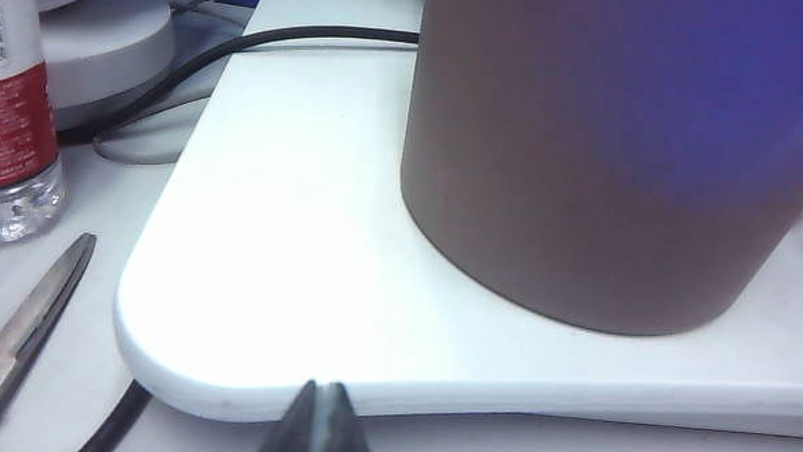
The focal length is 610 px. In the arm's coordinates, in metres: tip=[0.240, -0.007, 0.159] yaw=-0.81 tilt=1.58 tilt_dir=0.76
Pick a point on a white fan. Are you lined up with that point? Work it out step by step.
White fan: pixel (107, 26)
Going straight down, the gripper lands: below the image
Gap right in the image ≈ -0.169 m
Gap up in the image ≈ 0.327 m
Image right, in the arm's axes = (cos(yaw), sin(yaw)) = (cos(-0.81), sin(-0.81)) = (0.689, -0.724)
Image up, in the arm's axes = (-sin(yaw), cos(yaw)) = (0.724, 0.689)
Move = gap right × image right + gap up × image up = -0.169 × (0.689, -0.724) + 0.327 × (0.724, 0.689) = (0.120, 0.348) m
New position = tip + move = (0.240, -0.007) + (0.120, 0.348) = (0.360, 0.341) m
Length of the move = √(0.120² + 0.348²) = 0.368 m
Lined up (within 0.02 m)? 0.368 ≥ 0.02, so no
